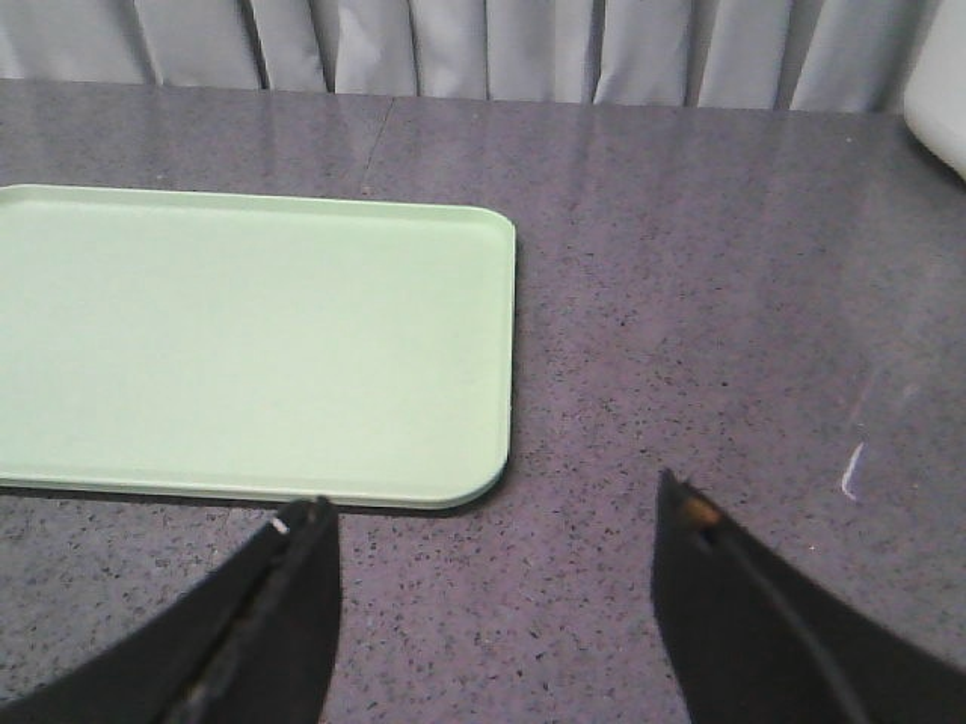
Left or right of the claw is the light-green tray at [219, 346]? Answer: Left
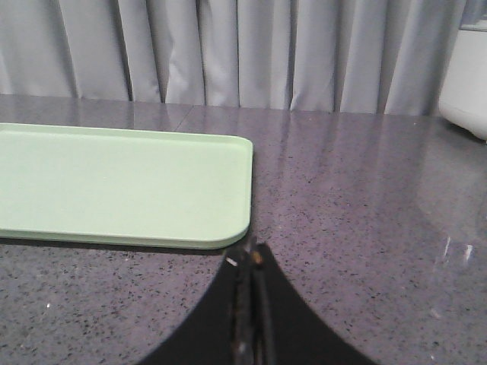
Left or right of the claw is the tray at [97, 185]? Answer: Left
